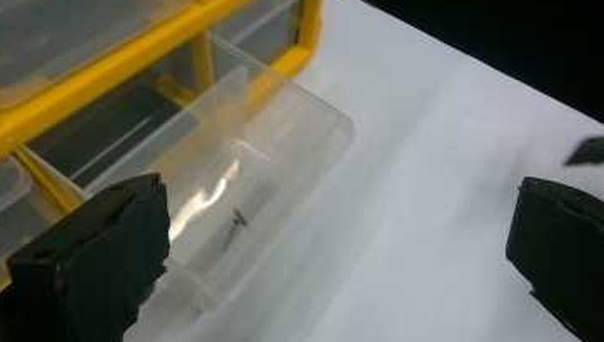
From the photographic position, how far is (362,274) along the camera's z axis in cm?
26.1

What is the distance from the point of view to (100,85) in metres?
0.179

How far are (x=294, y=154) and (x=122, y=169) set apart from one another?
0.159 meters

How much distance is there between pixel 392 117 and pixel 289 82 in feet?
0.550

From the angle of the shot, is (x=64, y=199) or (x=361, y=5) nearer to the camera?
(x=64, y=199)

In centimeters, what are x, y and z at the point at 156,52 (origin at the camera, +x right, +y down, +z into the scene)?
(-7.9, -6.4, 19.8)

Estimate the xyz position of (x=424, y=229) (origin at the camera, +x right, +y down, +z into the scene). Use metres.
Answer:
(0.098, 0.047, 0.288)

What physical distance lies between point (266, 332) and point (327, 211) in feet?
0.329

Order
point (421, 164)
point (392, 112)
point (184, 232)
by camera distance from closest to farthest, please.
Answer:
point (184, 232)
point (421, 164)
point (392, 112)

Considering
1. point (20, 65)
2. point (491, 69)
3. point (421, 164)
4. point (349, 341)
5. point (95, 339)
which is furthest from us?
point (491, 69)

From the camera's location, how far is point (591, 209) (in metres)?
0.070

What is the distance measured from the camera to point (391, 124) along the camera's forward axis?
344 mm

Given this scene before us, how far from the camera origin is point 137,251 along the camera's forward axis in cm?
7.7

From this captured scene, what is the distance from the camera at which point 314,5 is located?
0.317 meters

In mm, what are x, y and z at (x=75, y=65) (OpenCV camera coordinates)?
(-105, -49, 169)

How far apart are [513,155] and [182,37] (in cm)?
30.9

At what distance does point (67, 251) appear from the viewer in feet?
0.199

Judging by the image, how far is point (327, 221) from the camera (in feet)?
0.918

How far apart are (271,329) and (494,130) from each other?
0.286 meters

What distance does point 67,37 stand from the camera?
15.9 cm

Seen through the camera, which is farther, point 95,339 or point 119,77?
point 119,77

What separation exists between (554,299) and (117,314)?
8.8 centimetres

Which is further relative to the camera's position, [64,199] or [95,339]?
[64,199]
